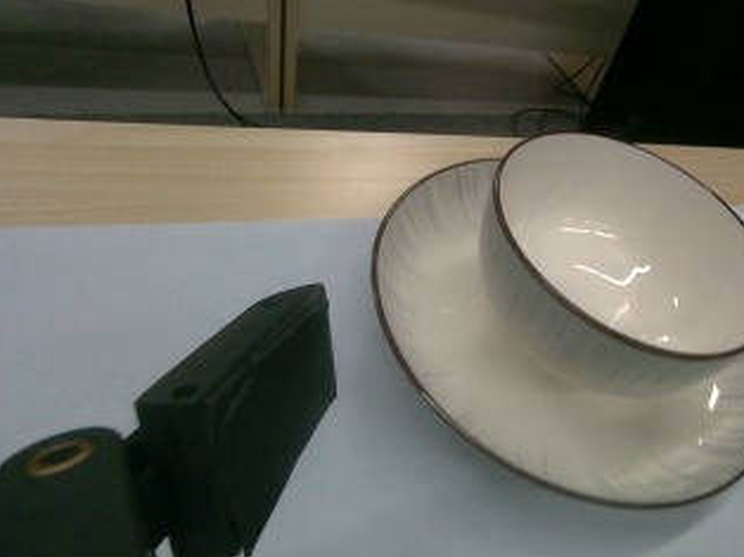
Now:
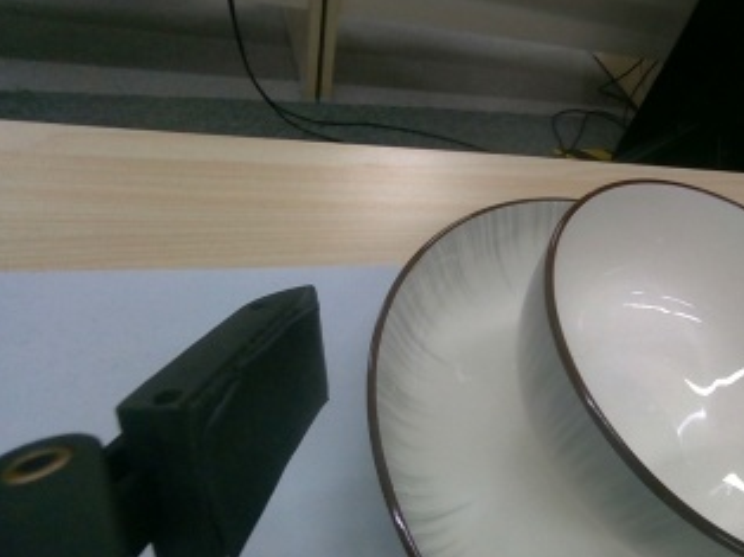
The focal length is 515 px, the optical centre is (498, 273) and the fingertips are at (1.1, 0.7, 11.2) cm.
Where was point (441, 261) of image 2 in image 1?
[418, 204]
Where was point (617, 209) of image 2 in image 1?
[545, 153]
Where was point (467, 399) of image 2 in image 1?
[446, 307]
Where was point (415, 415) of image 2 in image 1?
[408, 314]
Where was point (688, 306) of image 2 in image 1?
[606, 228]
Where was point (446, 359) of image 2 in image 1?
[427, 278]
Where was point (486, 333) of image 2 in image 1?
[456, 260]
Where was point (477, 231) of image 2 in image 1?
[444, 182]
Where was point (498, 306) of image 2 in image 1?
[464, 242]
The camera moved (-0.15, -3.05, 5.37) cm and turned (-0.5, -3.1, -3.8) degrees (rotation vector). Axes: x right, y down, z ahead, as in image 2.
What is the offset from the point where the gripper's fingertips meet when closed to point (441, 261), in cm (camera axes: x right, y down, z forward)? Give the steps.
Match in image 1: (418, 204)
Lens distortion: small
With the camera's turn undone = (418, 204) rotated by (0.5, 3.1, 3.8) degrees = (451, 196)
Disparity in y = 196 - 261 = -65 px
Pixels from centre = 196 - 273 = -77 px
Depth = (focal length · move down - pixels from centre · move ahead) / disparity = (515 · (-3.05) - (-77) · 5.37) / (-65) = (-1570.75 - (-413.49)) / (-65) = -1157.26 / (-65) = 17.8 cm
Right of the camera = (x - centre x) · depth / focal length = (441 - 498) · 17.8 / 515 = -2.0 cm
Down from the camera = (y - centre y) · depth / focal length = (261 - 273) · 17.8 / 515 = -0.4 cm
From the fingertips = (right, down, depth) - fingertips = (-2.0, -0.4, 17.8) - (1.1, 0.7, 11.2) = (-3.1, -1.1, 6.6) cm
Is that point where the fingertips would close? no
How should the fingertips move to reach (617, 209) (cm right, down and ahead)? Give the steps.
Match in image 1: (545, 153)
Lens distortion: small
With the camera's turn undone = (545, 153) rotated by (0.5, 3.1, 3.8) degrees = (581, 152)
Disparity in y = 152 - 209 = -57 px
Pixels from centre = 152 - 273 = -121 px
Depth = (focal length · move down - pixels from centre · move ahead) / disparity = (515 · (-3.05) - (-121) · 5.37) / (-57) = (-1570.75 - (-649.77)) / (-57) = -920.98 / (-57) = 16.2 cm
Right of the camera = (x - centre x) · depth / focal length = (617 - 498) · 16.2 / 515 = 3.7 cm
Down from the camera = (y - centre y) · depth / focal length = (209 - 273) · 16.2 / 515 = -2.0 cm
From the fingertips = (right, down, depth) - fingertips = (3.7, -2.0, 16.2) - (1.1, 0.7, 11.2) = (2.6, -2.7, 5.0) cm
Is that point where the fingertips would close? no
